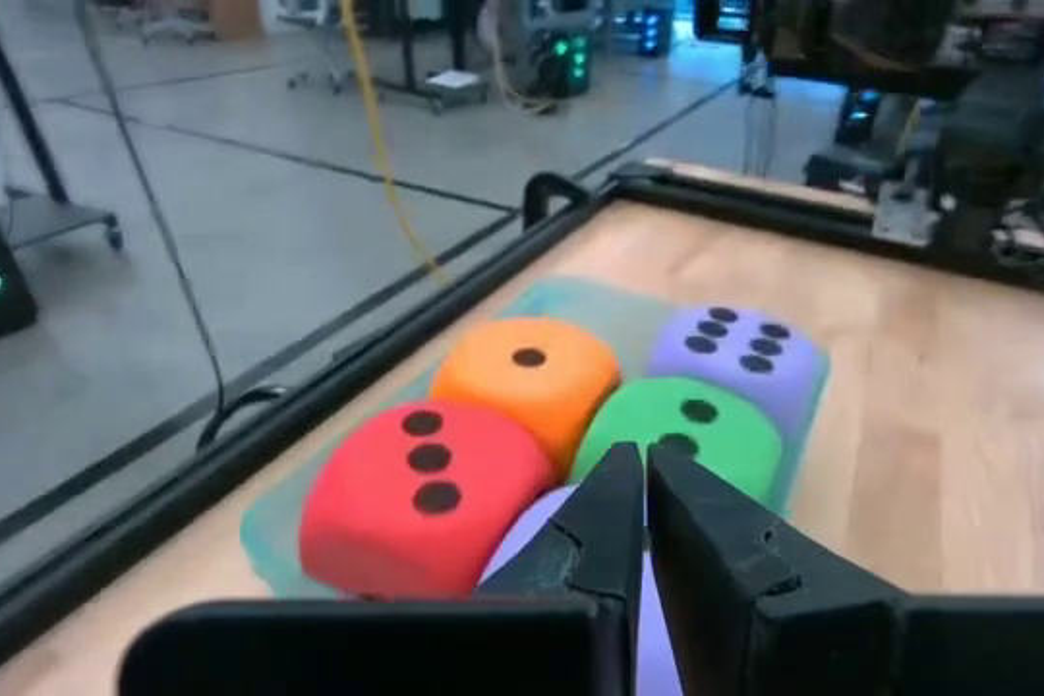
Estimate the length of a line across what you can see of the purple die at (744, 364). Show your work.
Real size ≈ 8.5 cm
Edge pixels: (666, 325), (816, 401)
Size in the image = sqrt((816 - 666)^2 + (401 - 325)^2) = 168 px
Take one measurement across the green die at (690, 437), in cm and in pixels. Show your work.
Real size ≈ 8.5 cm
Edge pixels: (590, 425), (782, 449)
Size in the image = sqrt((782 - 590)^2 + (449 - 425)^2) = 193 px
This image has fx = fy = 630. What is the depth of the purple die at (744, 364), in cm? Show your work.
Distance from the camera = focal length * real size / size in the image = 630 * 8.5 / 168 = 31.9 cm
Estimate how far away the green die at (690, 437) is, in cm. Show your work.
Distance from the camera = focal length * real size / size in the image = 630 * 8.5 / 193 = 27.7 cm
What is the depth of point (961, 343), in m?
0.507
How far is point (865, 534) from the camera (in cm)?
33.4
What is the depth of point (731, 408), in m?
0.285
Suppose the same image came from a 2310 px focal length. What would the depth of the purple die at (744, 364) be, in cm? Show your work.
Distance from the camera = focal length * real size / size in the image = 2310 * 8.5 / 168 = 116.9 cm
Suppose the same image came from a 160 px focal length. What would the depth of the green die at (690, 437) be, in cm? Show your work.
Distance from the camera = focal length * real size / size in the image = 160 * 8.5 / 193 = 7.0 cm
